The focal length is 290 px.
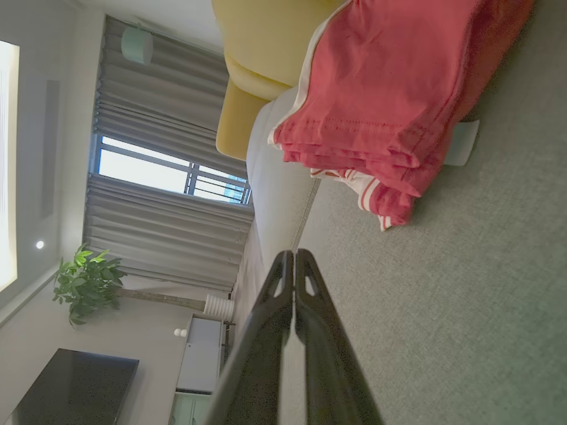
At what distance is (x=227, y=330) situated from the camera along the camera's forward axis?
3.315 m

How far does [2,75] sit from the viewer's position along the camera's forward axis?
225.0 centimetres

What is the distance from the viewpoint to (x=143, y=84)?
3323mm

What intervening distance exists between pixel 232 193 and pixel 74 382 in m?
2.585

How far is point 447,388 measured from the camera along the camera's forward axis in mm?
132

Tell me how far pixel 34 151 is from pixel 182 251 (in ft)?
6.173

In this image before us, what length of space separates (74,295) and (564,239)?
12.154 feet

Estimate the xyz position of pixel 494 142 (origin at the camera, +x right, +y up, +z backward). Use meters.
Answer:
(0.109, 0.036, -0.149)

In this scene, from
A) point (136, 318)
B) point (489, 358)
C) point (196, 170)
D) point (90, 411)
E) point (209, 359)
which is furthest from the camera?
point (196, 170)

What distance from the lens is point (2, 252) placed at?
257.9 centimetres

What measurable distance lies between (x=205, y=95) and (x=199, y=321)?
2.498 metres

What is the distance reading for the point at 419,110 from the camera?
156 millimetres

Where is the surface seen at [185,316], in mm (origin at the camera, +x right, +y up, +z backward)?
(-1182, -1254, -3434)

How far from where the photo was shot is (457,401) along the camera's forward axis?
0.126m

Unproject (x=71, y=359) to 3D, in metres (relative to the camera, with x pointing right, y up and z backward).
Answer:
(-1.860, -1.285, -2.448)

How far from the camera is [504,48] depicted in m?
0.143

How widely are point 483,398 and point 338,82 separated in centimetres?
19.4

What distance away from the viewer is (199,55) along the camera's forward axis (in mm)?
3296

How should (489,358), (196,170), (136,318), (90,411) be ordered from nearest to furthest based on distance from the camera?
1. (489,358)
2. (90,411)
3. (136,318)
4. (196,170)

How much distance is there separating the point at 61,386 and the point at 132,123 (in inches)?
106.79

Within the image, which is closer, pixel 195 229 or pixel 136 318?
pixel 136 318

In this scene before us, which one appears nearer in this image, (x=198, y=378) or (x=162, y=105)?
(x=198, y=378)

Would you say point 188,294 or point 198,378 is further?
point 188,294
